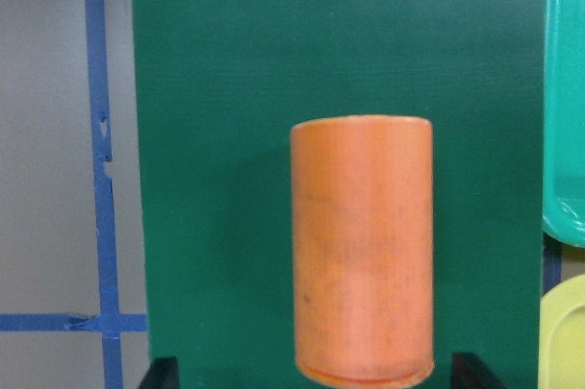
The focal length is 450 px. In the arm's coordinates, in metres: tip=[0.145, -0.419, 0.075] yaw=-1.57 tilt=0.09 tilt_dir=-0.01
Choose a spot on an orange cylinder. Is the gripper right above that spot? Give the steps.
Orange cylinder: pixel (361, 168)
Spot straight below the gripper: (311, 365)
Gap right in the picture ≈ 0.014 m
Gap up in the picture ≈ 0.068 m
Picture right, in the arm's axes = (cos(yaw), sin(yaw)) = (cos(-1.57), sin(-1.57)) = (0.001, -1.000)
Picture up, in the arm's axes = (-sin(yaw), cos(yaw)) = (1.000, 0.001)
Move = gap right · picture right + gap up · picture up = 0.014 · (0.001, -1.000) + 0.068 · (1.000, 0.001) = (0.068, -0.014) m
New position = tip + move = (0.145, -0.419) + (0.068, -0.014) = (0.213, -0.433) m
Length of the move = √(0.068² + (-0.014)²) = 0.069 m
Lined up (within 0.02 m)? 0.069 ≥ 0.02, so no
